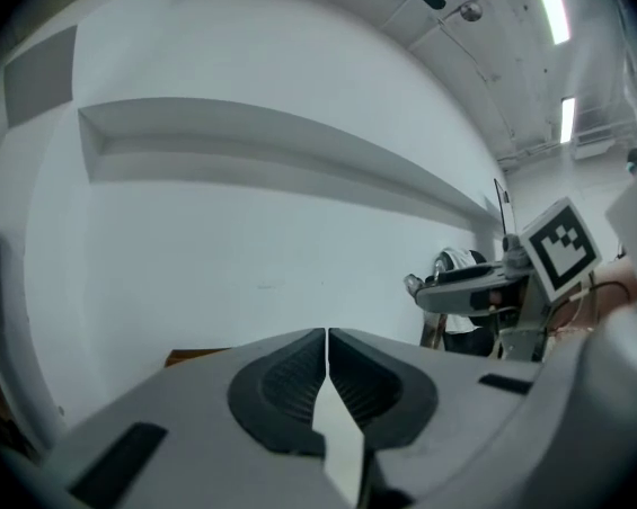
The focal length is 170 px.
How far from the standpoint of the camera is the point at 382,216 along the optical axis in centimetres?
68.7

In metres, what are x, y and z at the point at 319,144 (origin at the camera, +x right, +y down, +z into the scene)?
(0.002, -0.357, 0.487)

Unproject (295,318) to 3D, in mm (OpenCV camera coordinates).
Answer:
(-69, 197, 508)

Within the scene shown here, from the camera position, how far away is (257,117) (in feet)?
1.17

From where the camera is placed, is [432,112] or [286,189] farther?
[432,112]

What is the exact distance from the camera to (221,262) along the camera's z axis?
0.43 metres

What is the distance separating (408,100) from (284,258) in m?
1.04

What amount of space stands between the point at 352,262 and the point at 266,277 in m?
0.30

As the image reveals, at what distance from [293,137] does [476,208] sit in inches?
58.26

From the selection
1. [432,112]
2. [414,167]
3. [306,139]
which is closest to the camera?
[306,139]

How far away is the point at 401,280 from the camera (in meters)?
0.72

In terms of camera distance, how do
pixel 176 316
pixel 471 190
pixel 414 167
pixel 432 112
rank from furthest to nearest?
pixel 471 190 > pixel 432 112 > pixel 414 167 > pixel 176 316

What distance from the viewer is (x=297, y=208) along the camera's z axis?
0.53m

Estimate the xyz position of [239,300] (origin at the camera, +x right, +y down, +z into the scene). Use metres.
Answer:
(-0.218, 0.128, 0.444)

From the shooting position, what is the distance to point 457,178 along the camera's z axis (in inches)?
30.73

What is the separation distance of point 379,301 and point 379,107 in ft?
2.59

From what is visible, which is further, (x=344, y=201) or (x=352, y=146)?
(x=344, y=201)

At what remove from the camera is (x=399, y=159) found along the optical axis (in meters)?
0.55

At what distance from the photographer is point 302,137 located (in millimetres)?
455

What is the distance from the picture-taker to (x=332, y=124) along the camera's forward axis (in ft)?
1.33

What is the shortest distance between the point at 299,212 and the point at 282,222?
0.07 metres

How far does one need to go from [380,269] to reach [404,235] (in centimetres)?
22.7

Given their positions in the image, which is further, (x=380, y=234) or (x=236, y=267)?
(x=380, y=234)
